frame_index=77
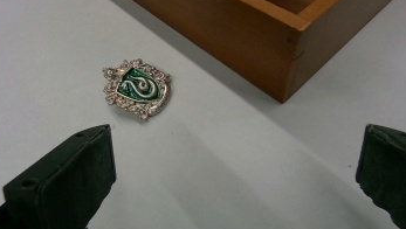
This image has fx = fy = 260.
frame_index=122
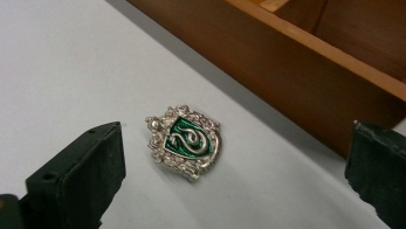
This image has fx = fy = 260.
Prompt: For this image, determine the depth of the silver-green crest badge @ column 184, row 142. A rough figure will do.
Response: 12 centimeters

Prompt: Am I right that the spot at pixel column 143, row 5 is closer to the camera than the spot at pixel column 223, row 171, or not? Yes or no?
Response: no

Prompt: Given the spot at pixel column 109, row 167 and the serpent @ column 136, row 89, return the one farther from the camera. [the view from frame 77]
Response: the serpent @ column 136, row 89

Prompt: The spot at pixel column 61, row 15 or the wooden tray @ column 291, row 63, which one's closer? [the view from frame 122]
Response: the wooden tray @ column 291, row 63

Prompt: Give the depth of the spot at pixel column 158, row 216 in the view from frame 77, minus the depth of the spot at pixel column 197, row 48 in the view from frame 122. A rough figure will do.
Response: -5 centimeters

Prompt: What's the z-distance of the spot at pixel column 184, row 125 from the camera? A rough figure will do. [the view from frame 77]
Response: 14 centimeters

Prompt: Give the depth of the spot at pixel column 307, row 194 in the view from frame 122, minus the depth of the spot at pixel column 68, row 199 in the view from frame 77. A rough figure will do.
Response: 5 centimeters

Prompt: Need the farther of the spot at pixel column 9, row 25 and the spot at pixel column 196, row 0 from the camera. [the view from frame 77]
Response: the spot at pixel column 9, row 25

